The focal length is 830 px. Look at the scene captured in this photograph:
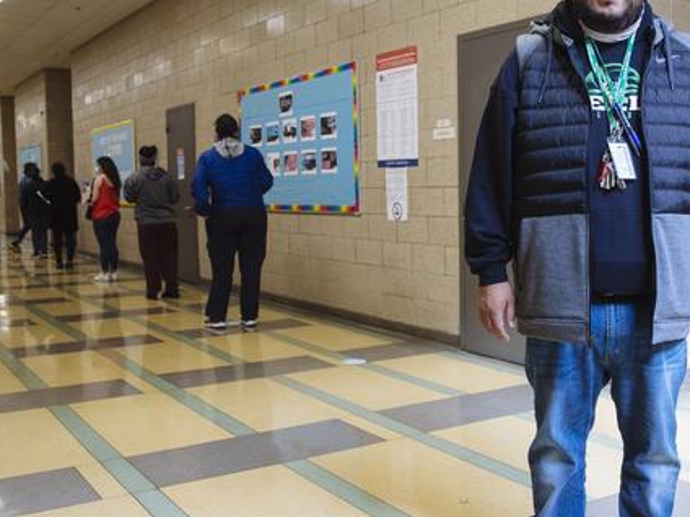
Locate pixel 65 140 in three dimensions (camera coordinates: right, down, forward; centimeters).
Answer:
(-495, -210, 1487)

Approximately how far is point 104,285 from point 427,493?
21.8 ft

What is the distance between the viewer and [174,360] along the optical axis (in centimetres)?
492

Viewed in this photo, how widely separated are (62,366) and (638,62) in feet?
12.6

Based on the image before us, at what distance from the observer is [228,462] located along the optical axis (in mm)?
3102

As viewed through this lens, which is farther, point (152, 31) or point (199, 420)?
point (152, 31)

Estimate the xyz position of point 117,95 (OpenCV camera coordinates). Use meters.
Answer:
(-2.97, -2.15, 10.94)

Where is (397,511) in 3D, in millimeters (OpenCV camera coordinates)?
(167, 794, 2617)

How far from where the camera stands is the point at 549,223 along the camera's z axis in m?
1.91

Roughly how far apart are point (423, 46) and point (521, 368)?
7.01 ft

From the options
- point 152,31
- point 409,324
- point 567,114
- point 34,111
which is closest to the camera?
point 567,114

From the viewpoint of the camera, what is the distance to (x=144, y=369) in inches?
184

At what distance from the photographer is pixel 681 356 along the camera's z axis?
1967mm

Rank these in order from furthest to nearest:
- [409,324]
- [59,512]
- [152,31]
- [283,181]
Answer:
1. [152,31]
2. [283,181]
3. [409,324]
4. [59,512]

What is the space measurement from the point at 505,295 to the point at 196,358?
327 centimetres

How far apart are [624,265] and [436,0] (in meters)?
3.65

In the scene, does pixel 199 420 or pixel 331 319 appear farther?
pixel 331 319

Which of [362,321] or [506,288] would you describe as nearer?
[506,288]

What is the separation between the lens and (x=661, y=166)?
184 centimetres

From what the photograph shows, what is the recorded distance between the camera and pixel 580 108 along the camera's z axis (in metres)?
1.87

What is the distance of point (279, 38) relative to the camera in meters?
6.95

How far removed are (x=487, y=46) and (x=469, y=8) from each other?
301mm

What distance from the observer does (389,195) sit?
5707 millimetres
